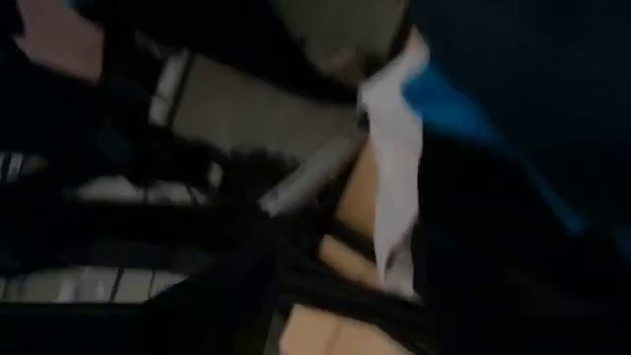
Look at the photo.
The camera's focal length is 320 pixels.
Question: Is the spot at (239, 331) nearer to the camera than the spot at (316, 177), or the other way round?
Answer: The spot at (239, 331)

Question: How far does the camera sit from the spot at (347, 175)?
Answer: Approximately 350 millimeters

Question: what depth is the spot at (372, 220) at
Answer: Approximately 332 millimeters

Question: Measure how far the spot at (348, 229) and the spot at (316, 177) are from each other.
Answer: Approximately 69 millimeters

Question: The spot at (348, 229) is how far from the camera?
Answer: Approximately 344 millimeters

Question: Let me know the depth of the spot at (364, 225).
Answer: Approximately 335 millimeters

